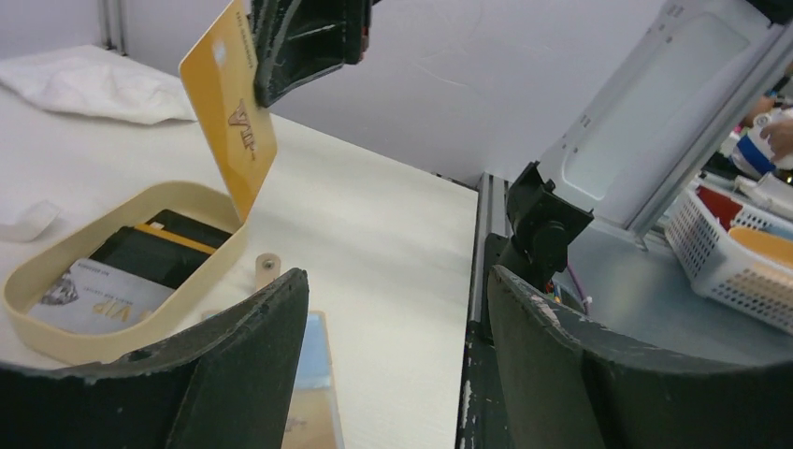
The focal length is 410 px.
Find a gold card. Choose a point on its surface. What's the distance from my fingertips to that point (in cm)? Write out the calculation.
Where the fingertips would meet: at (397, 276), depth ~ 14.9 cm
Gold card: at (219, 65), depth ~ 15.2 cm
Ahead = object depth - fingertip depth = 15.2 - 14.9 = 0.3 cm
Right of the fingertips ~ -6.8 cm
Down from the fingertips ~ -7.9 cm
Total distance = sqrt(ahead**2 + right**2 + down**2) = sqrt(0.3**2 + (-6.8)**2 + (-7.9)**2) = 10.4 cm
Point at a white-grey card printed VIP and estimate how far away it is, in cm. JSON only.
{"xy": [97, 301], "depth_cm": 30.6}
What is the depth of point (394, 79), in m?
0.694
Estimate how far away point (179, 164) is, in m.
0.492
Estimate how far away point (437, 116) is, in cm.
71.6
